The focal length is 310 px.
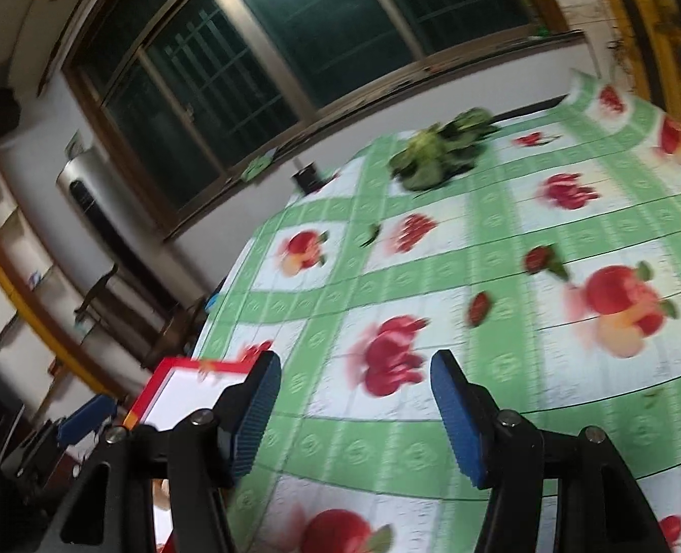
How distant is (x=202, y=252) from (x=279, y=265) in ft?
5.681

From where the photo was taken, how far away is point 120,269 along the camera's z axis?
5.240 ft

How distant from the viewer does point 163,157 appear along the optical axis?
1.771 m

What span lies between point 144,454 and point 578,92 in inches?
30.07

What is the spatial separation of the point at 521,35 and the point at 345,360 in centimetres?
150.8

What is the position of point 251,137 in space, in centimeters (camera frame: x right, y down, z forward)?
(-53.2, -81.8, 167.0)

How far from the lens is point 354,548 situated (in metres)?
0.147

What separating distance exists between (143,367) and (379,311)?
1.685m

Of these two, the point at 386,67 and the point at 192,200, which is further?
the point at 192,200

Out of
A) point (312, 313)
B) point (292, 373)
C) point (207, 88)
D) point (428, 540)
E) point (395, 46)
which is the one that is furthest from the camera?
point (207, 88)

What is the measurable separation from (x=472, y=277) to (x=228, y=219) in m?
1.732

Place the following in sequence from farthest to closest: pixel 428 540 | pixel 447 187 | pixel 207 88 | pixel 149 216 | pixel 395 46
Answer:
pixel 149 216 > pixel 207 88 > pixel 395 46 > pixel 447 187 > pixel 428 540

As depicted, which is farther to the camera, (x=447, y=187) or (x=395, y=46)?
(x=395, y=46)

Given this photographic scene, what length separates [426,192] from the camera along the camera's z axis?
48.2cm

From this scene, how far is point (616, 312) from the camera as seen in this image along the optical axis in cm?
16.3

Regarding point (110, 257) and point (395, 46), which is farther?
point (110, 257)

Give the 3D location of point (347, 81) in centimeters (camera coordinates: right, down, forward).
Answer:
(2.4, -95.2, 131.8)

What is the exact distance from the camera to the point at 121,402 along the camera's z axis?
57.67 inches

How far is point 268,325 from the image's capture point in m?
0.431

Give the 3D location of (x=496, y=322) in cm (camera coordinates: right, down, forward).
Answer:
(12.6, 3.8, 23.0)

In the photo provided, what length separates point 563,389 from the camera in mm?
155

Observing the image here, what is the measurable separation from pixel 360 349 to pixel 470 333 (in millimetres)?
108

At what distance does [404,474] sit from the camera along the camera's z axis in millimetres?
177
